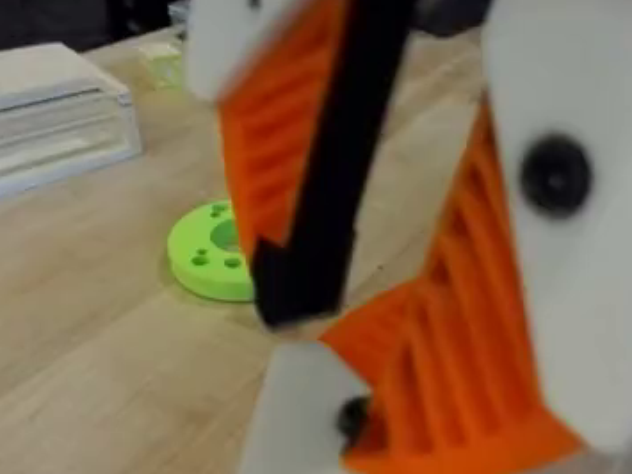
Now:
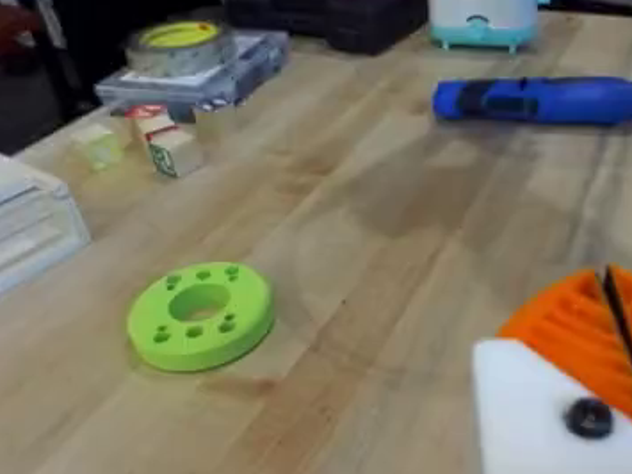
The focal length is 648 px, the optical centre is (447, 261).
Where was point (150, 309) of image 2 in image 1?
[192, 231]
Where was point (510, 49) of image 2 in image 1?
hidden
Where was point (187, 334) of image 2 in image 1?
[226, 263]
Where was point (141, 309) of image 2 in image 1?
[183, 229]
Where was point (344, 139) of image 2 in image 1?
[403, 112]
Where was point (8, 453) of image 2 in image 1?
[31, 338]
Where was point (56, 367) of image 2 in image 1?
[90, 267]
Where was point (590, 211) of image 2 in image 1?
hidden
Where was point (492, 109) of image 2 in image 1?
hidden
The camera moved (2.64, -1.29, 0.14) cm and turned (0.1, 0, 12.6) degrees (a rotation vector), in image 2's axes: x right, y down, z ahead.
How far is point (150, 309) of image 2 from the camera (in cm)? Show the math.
Same point in image 1: (192, 231)
Lens distortion: small
Corrected for the turn = (192, 231) rotated by (-0.1, 0, -12.6) degrees = (192, 288)
Parallax in x = 192 - 150 = 42 px
Pixels from centre = 192 - 447 = -255 px
Depth = (focal length * move right - pixels from centre * move ahead) / parallax = (648 * 2.64 - (-255) * 0.14) / 42 = (1710.72 - (-35.7)) / 42 = 1746.42 / 42 = 41.6 cm
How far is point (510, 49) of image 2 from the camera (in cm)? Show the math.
Same point in image 1: hidden, so can't triangulate
Depth: about 80.8 cm
